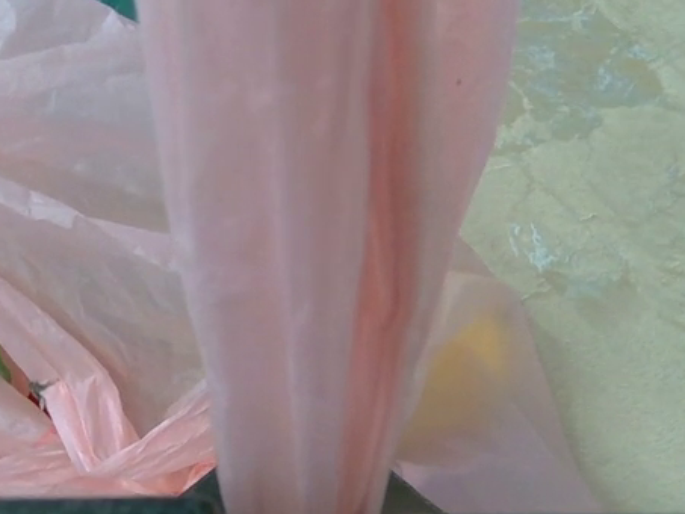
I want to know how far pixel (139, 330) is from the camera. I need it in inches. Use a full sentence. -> Looking through the camera, pixel (139, 330) is about 6.0 inches away.
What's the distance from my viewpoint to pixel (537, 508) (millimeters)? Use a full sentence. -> Relative to the camera, pixel (537, 508) sits at a depth of 221 millimeters.
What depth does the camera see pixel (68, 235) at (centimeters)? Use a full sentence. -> Pixel (68, 235) appears at a camera distance of 14.8 centimeters.
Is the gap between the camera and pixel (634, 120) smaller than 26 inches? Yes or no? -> Yes.
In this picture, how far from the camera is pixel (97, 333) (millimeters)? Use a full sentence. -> Pixel (97, 333) lies at roughly 152 millimeters from the camera.
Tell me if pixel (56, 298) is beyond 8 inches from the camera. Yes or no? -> No.
